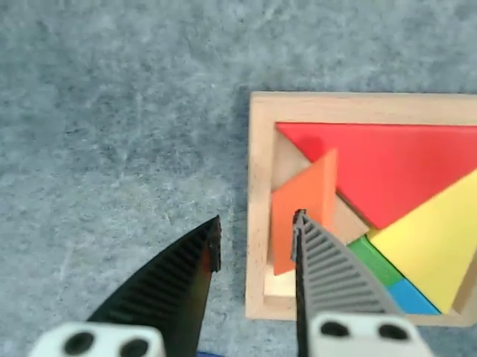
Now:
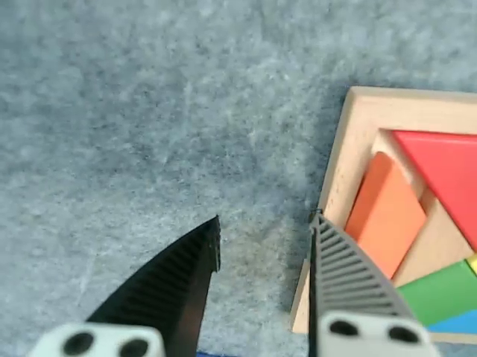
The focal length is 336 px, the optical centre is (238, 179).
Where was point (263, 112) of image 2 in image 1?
[200, 115]
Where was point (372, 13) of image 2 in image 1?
[269, 35]
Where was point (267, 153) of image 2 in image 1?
[207, 149]
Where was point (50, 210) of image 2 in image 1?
[34, 206]
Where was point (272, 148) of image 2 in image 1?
[211, 145]
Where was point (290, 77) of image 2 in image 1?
[216, 86]
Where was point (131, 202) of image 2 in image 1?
[101, 197]
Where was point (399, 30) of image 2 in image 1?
[292, 46]
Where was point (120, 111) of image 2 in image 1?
[87, 118]
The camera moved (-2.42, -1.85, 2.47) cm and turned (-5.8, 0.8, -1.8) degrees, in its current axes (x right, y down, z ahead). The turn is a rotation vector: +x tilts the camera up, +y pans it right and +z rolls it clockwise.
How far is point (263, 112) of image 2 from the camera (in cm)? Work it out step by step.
Match in image 1: (200, 115)
Lens distortion: small
Without the rotation = (200, 115) rotated by (5.8, -0.8, 1.8) degrees = (197, 78)
Shift in x = 197 − 263 = -66 px
Pixels from centre = 197 − 238 = -41 px
Depth = (focal length × move right − pixels from centre × move ahead) ÷ shift = (336 × (-2.42) − (-41) × 2.47) ÷ (-66) = (-813.12 − (-101.27)) ÷ (-66) = -711.85 ÷ (-66) = 10.8 cm
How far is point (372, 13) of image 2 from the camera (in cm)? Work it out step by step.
Match in image 1: (269, 35)
Lens distortion: small
Without the rotation = (269, 35) rotated by (5.8, -0.8, 1.8) degrees = (271, -6)
Shift in x = 271 − 372 = -101 px
Pixels from centre = 271 − 238 = 33 px
Depth = (focal length × move right − pixels from centre × move ahead) ÷ shift = (336 × (-2.42) − 33 × 2.47) ÷ (-101) = (-813.12 − 81.51) ÷ (-101) = -894.63 ÷ (-101) = 8.9 cm
